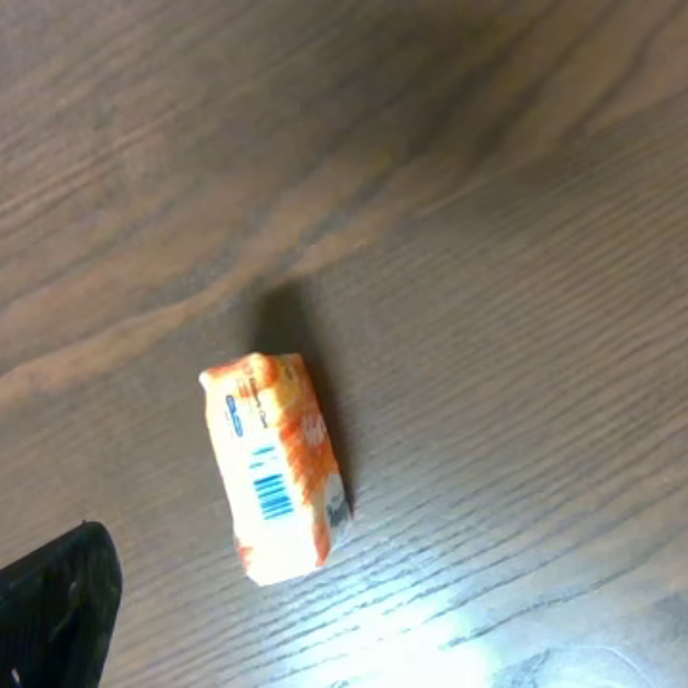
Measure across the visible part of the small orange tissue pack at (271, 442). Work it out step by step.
True size ≈ 7.4 cm
Opposite edges: (250, 356), (304, 573)
Apparent size = √((304 − 250)² + (573 − 356)²) = 224 px
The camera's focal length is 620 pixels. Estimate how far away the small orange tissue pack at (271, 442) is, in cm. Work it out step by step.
Distance = focal length × true size / apparent size = 620 × 7.4 / 224 = 20.5 cm
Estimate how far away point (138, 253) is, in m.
0.265
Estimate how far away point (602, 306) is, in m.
0.250
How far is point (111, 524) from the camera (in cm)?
26.3
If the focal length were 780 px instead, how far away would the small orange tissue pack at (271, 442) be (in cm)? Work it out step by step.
Distance = focal length × true size / apparent size = 780 × 7.4 / 224 = 25.8 cm
